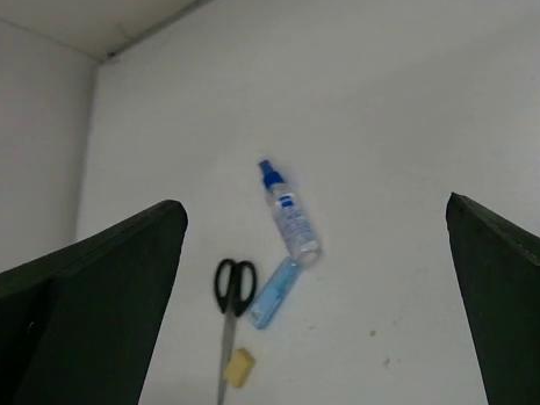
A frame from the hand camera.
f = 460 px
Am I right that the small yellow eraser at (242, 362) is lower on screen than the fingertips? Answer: Yes.
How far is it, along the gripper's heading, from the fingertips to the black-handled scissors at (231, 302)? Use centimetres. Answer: Approx. 11.6 centimetres.
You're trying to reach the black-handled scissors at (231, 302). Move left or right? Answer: Looks like left.
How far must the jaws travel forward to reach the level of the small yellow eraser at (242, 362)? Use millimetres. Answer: Estimated 53 millimetres.
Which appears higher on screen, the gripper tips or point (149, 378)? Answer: In the picture, the gripper tips appear higher than point (149, 378).
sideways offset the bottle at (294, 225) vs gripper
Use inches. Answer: Maybe 1.2 inches to the left.
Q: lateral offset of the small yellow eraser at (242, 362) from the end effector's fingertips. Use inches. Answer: 3.4 inches to the left.
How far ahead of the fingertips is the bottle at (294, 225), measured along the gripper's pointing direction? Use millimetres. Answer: Looks like 157 millimetres.
